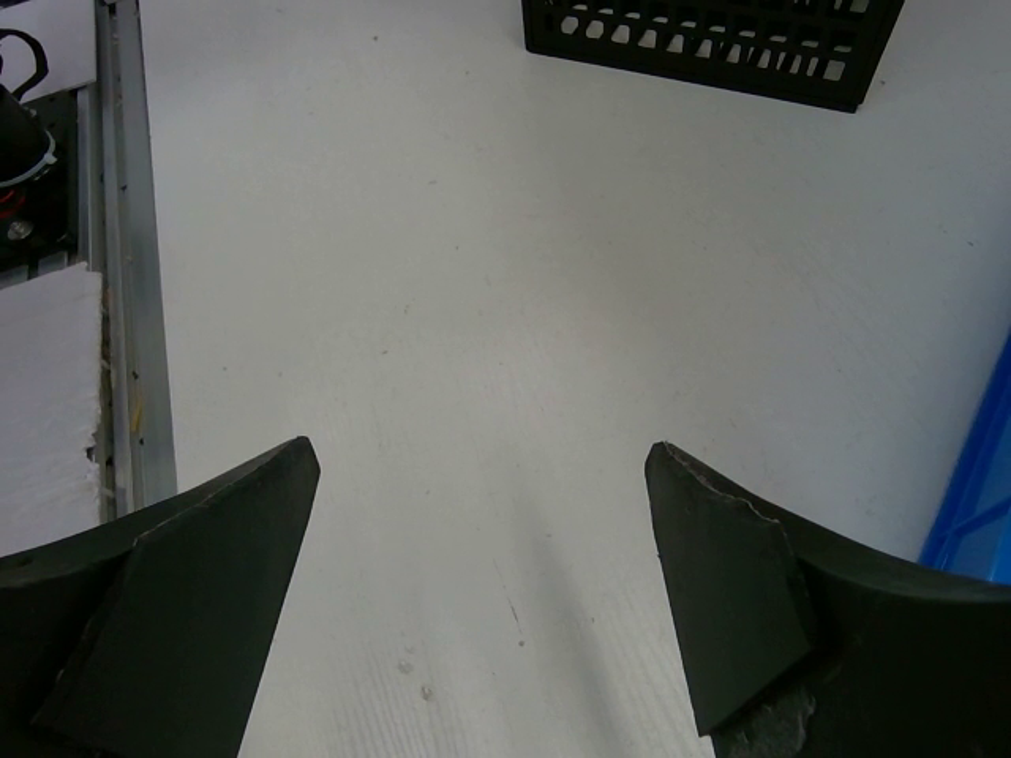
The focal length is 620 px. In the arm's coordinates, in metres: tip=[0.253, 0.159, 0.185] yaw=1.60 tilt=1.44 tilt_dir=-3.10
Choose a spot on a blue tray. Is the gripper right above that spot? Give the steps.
Blue tray: at (970, 536)
Spot straight below the gripper: (524, 608)
Error right in the image: about 0.186 m
Error up in the image: about 0.017 m
Image right, in the arm's axes = (cos(yaw), sin(yaw)) = (cos(1.60), sin(1.60)) = (-0.029, 1.000)
Image up, in the arm's axes = (-sin(yaw), cos(yaw)) = (-1.000, -0.029)
Move = error right * image right + error up * image up = 0.186 * (-0.029, 1.000) + 0.017 * (-1.000, -0.029) = (-0.022, 0.186) m
Target = tip + move = (0.253, 0.159) + (-0.022, 0.186) = (0.231, 0.345) m
Length of the move = sqrt((-0.022)^2 + 0.186^2) = 0.187 m
Lined up (within 0.02 m)? 0.187 >= 0.02, so no
